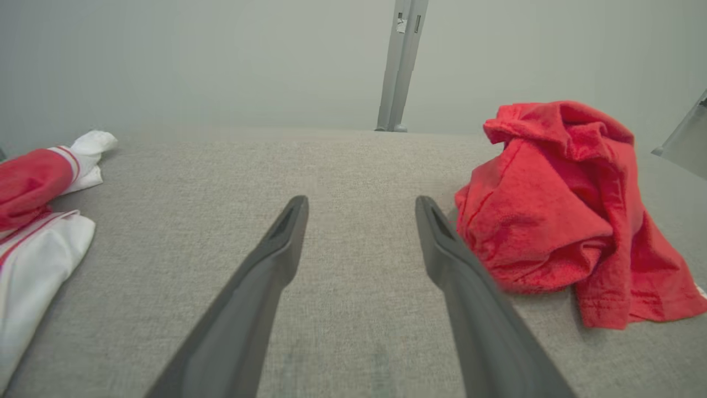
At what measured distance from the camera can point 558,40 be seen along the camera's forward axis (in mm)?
647

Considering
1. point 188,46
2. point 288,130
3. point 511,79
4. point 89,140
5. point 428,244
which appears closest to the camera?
point 428,244

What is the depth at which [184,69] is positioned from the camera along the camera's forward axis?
577 millimetres

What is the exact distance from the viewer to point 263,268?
74mm

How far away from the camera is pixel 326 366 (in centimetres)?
14.8

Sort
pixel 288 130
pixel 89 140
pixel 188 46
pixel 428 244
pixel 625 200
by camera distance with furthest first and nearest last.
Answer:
1. pixel 188 46
2. pixel 288 130
3. pixel 89 140
4. pixel 625 200
5. pixel 428 244

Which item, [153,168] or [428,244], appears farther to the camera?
[153,168]

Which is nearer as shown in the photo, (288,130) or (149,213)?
(149,213)

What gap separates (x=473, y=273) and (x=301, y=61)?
62.8 cm

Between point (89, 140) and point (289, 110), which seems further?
point (289, 110)

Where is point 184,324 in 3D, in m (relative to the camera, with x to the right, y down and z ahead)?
(-0.102, 0.081, 0.156)

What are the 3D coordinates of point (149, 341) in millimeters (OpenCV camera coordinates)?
(-117, 87, 147)

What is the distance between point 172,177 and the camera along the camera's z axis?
0.260 meters

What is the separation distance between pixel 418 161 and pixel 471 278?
0.895 feet

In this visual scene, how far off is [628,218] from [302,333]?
0.222 meters

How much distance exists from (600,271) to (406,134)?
30.0 centimetres

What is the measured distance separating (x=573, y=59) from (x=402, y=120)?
0.459 m

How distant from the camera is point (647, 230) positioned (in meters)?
0.203

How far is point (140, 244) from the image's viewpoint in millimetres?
196

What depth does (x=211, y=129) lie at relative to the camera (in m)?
0.362

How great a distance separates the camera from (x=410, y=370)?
15.1 cm

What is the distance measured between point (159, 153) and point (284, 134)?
14.7 cm

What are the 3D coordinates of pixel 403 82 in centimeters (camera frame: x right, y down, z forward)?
(11.6, -26.3, 66.5)
